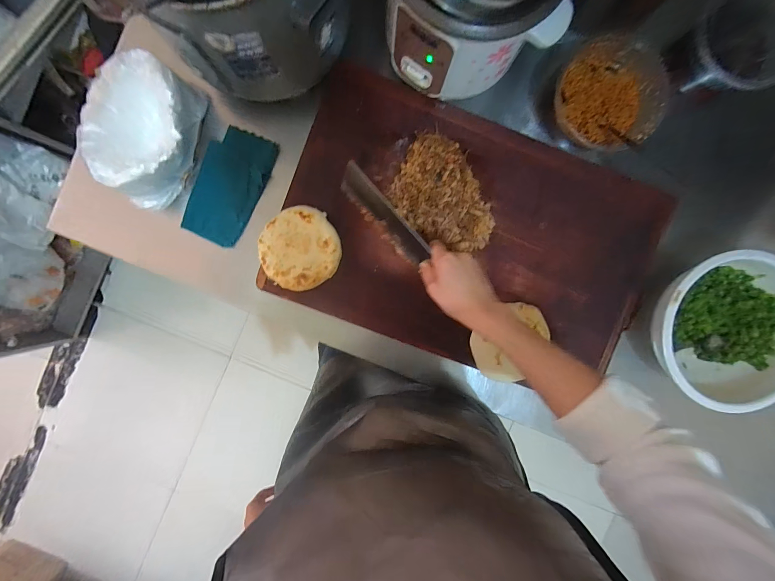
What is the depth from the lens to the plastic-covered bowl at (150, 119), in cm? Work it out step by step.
Opposite edges: (171, 70), (102, 184)
True span parallel to the image plane ≈ 19.3 cm
Apparent span = √((171 - 102)² + (184 - 70)²) = 133 px
Focal length ≈ 330 px
Depth = focal length × true span / apparent span = 330 × 19.3 / 133 = 47.9 cm
